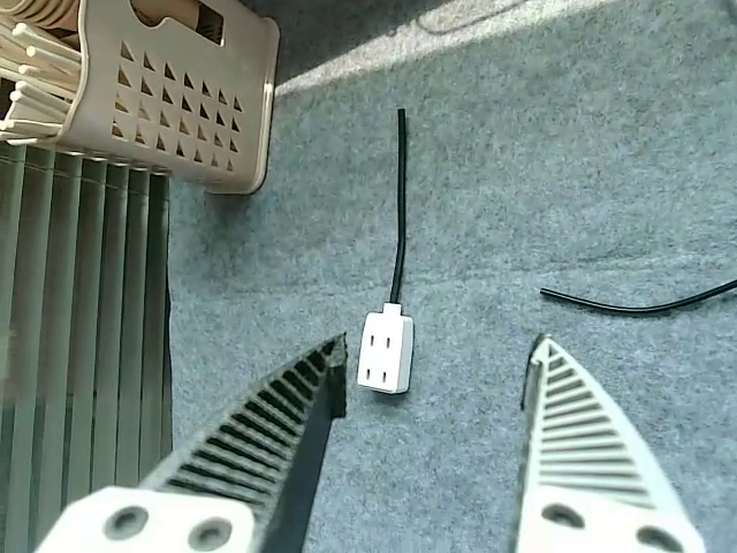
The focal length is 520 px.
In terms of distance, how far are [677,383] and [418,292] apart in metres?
0.15

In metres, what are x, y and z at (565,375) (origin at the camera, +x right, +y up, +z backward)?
(0.041, -0.020, -0.109)

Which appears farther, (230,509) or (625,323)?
(625,323)

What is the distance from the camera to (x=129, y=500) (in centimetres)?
7.6

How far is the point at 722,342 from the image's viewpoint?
0.26m

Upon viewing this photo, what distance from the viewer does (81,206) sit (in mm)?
442

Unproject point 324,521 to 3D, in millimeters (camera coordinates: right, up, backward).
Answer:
(-31, -171, -365)

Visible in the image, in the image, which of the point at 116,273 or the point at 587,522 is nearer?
the point at 587,522

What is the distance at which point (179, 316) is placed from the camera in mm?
450

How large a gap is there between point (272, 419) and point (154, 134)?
10.90 inches

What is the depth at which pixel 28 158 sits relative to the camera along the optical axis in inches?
16.25

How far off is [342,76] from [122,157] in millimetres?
161

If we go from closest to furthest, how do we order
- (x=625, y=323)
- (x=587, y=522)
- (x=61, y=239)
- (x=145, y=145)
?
(x=587, y=522) < (x=625, y=323) < (x=145, y=145) < (x=61, y=239)

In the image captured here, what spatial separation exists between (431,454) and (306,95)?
0.27 meters

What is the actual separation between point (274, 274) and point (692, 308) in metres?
0.27

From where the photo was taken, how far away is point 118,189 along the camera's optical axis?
1.541ft

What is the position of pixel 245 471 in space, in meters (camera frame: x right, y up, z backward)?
(-0.021, -0.033, -0.087)

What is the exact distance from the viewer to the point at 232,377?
416 millimetres

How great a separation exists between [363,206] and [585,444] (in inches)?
11.35

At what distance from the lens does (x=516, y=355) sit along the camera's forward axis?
30.5 cm

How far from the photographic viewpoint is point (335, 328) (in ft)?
1.21

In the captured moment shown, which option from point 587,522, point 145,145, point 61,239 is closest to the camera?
point 587,522

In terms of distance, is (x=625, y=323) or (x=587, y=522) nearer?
(x=587, y=522)
